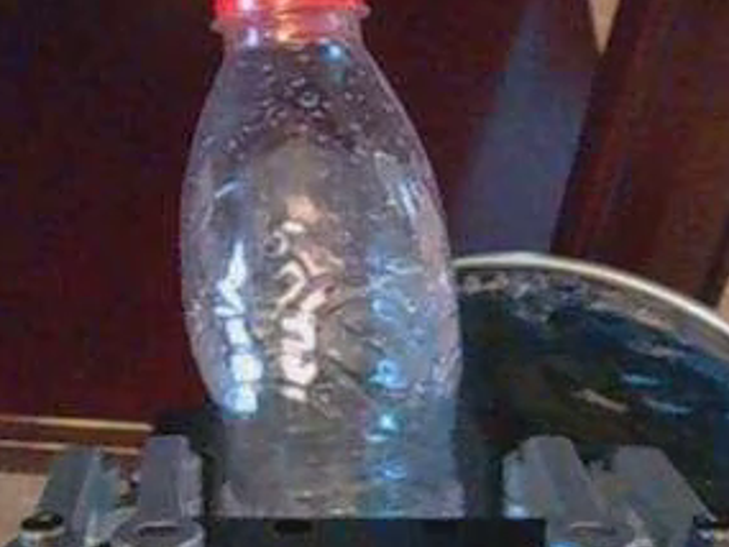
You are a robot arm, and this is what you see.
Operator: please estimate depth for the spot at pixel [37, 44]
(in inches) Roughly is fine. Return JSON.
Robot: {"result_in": 24}
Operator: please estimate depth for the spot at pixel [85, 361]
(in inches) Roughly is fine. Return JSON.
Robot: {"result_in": 21}
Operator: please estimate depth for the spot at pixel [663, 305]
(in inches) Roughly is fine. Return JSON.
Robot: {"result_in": 13}
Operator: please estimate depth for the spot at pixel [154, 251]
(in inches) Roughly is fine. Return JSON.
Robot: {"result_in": 22}
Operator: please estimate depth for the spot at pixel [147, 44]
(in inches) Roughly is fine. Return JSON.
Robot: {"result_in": 24}
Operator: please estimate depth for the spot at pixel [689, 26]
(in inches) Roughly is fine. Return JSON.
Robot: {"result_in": 13}
